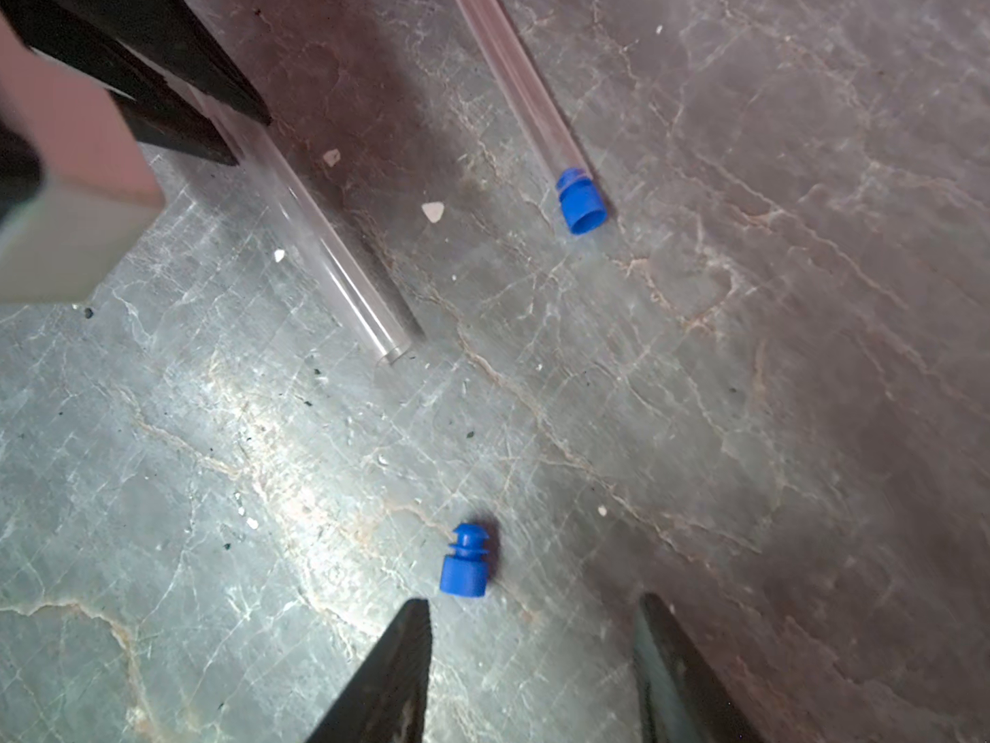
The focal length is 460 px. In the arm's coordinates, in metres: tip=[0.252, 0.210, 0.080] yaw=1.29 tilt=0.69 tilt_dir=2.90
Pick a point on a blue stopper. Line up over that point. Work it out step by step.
Blue stopper: pixel (464, 576)
Spot straight below the gripper: (536, 570)
Offset right in the picture ≈ -0.024 m
Offset up in the picture ≈ 0.000 m
Picture right, in the arm's axes = (cos(yaw), sin(yaw)) = (cos(1.29), sin(1.29)) = (0.277, 0.961)
Picture up, in the arm's axes = (-sin(yaw), cos(yaw)) = (-0.961, 0.277)
Move = offset right × picture right + offset up × picture up = -0.024 × (0.277, 0.961) + 0.000 × (-0.961, 0.277) = (-0.007, -0.023) m
New position = tip + move = (0.252, 0.210) + (-0.007, -0.023) = (0.245, 0.187) m
Length of the move = √((-0.007)² + (-0.023)²) = 0.024 m
Lined up to begin with (within 0.02 m)? 0.024 ≥ 0.02, so no
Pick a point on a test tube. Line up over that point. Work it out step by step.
Test tube: pixel (532, 105)
Spot straight below the gripper: (536, 570)
Offset right in the picture ≈ -0.003 m
Offset up in the picture ≈ 0.170 m
Picture right, in the arm's axes = (cos(yaw), sin(yaw)) = (cos(1.29), sin(1.29)) = (0.277, 0.961)
Picture up, in the arm's axes = (-sin(yaw), cos(yaw)) = (-0.961, 0.277)
Move = offset right × picture right + offset up × picture up = -0.003 × (0.277, 0.961) + 0.170 × (-0.961, 0.277) = (-0.164, 0.044) m
New position = tip + move = (0.252, 0.210) + (-0.164, 0.044) = (0.088, 0.254) m
Length of the move = √((-0.164)² + 0.044²) = 0.170 m
Lined up to begin with (within 0.02 m)? 0.170 ≥ 0.02, so no
